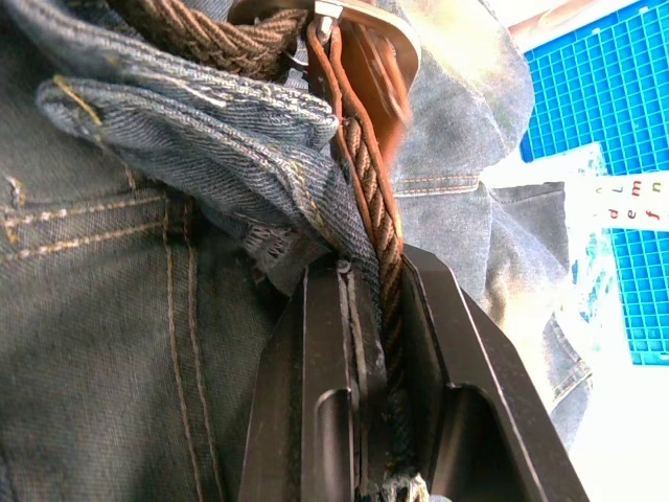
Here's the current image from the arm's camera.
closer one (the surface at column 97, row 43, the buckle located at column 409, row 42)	surface at column 97, row 43
